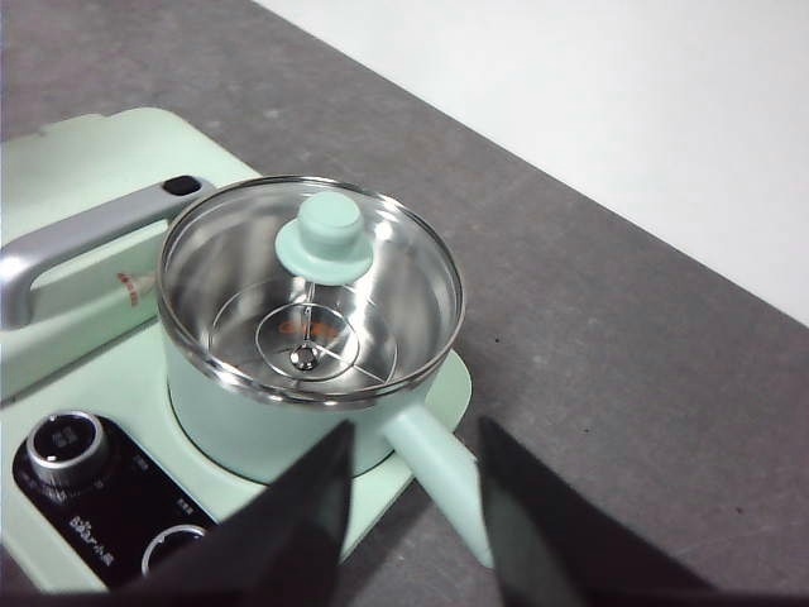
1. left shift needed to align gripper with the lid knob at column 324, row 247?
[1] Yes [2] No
1
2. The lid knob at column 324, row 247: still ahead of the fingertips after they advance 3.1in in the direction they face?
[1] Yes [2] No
1
